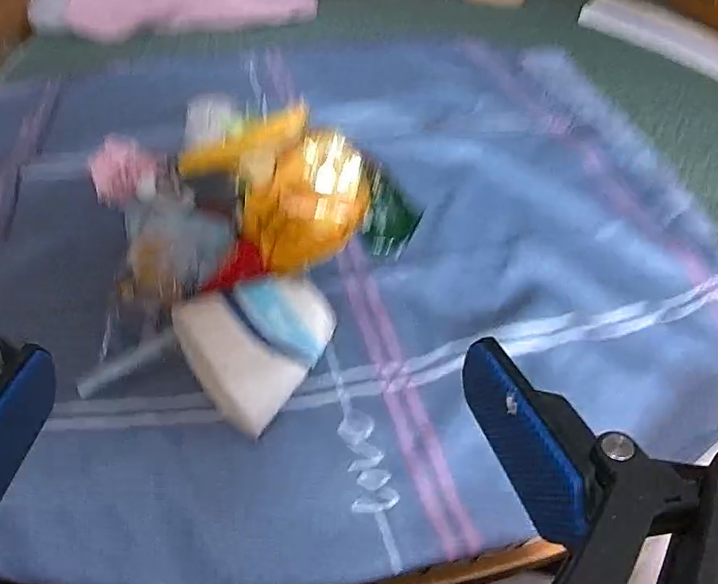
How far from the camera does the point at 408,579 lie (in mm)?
253

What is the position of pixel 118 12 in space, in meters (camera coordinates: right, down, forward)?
(-0.430, -0.506, 0.709)

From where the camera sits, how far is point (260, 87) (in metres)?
0.60

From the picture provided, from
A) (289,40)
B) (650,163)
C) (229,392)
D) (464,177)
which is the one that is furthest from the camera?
(289,40)

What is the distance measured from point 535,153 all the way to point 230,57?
1.558 feet

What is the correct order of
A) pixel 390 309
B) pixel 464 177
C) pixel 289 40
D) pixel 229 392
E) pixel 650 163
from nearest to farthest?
pixel 229 392
pixel 390 309
pixel 464 177
pixel 650 163
pixel 289 40

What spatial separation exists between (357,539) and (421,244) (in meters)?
0.25

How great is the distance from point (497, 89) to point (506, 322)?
0.41m

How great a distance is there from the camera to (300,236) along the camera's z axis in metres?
0.32

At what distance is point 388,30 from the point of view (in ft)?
2.54

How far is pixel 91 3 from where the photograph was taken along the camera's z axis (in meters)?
0.69

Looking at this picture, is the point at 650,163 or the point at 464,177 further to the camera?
the point at 650,163

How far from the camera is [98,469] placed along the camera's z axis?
26.6 centimetres

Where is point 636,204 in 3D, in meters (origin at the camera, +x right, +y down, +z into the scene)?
(0.311, -0.080, 0.474)

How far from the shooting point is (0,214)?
15.80 inches

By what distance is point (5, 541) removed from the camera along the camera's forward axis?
0.22m

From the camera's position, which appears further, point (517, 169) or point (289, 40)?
point (289, 40)

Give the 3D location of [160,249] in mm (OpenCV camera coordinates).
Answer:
(-145, -29, 339)

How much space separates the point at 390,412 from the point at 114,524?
0.611 feet

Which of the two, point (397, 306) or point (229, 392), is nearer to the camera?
point (229, 392)

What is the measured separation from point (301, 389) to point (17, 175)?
412mm

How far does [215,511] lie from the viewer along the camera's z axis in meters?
0.26

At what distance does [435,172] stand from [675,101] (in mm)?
561
